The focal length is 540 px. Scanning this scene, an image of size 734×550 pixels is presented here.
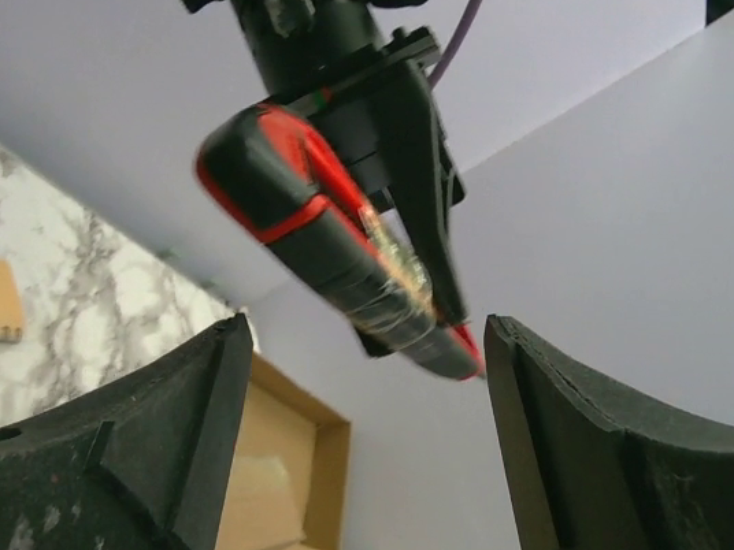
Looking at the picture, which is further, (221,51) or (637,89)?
(637,89)

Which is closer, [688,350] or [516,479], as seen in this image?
[516,479]

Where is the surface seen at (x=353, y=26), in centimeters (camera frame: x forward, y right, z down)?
(21.1, -0.5, -9.9)

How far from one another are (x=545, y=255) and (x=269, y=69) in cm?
65.7

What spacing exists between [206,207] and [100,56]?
0.264 metres

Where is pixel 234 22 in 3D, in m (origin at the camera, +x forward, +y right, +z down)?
(0.638, -0.158, -0.303)

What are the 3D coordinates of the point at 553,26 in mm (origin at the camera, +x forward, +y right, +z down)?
(782, 281, -374)

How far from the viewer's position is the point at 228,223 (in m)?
0.866

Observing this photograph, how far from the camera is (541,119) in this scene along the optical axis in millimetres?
916

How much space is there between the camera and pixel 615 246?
755 mm

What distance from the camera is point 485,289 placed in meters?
0.814

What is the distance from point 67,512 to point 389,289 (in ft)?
0.289

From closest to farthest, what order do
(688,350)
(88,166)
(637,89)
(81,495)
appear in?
(81,495) → (688,350) → (88,166) → (637,89)

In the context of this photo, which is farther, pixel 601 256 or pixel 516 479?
pixel 601 256

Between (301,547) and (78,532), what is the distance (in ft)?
2.088

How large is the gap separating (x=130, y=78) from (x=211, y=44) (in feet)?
0.347

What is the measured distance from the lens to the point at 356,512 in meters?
0.752

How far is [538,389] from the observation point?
9.7cm

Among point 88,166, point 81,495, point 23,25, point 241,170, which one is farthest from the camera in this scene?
point 88,166

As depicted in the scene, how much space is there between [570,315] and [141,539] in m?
0.724

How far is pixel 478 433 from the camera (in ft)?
2.391

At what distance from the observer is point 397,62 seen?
0.180 metres

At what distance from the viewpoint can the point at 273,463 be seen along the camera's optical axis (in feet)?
1.359
